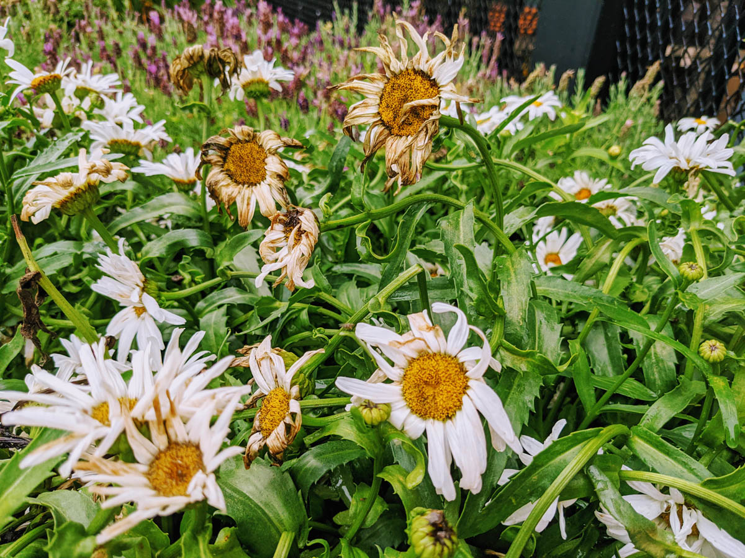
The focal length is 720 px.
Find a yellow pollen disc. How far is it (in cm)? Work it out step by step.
Position in the image: (403, 95)
Endpoints: (392, 133), (421, 70)
Apparent span = sqrt((421 - 392)**2 + (133 - 70)**2) = 69 px
Physical span ~ 2.7 cm
Depth = focal length * physical span / apparent span = 720 * 2.7 / 69 = 28.2 cm
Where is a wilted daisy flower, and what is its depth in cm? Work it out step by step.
Position in the image: (439, 394)
Endpoints: (382, 327), (480, 488)
Apparent span = sqrt((480 - 382)**2 + (488 - 327)**2) = 188 px
Physical span ~ 6.3 cm
Depth = focal length * physical span / apparent span = 720 * 6.3 / 188 = 24.1 cm
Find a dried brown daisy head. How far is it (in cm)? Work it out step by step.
Position in the image: (405, 101)
Endpoints: (385, 189), (425, 33)
Apparent span = sqrt((425 - 385)**2 + (189 - 33)**2) = 161 px
Physical span ~ 6.3 cm
Depth = focal length * physical span / apparent span = 720 * 6.3 / 161 = 28.2 cm
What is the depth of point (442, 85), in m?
0.279
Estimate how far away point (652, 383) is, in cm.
30.9
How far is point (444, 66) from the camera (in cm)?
27.7
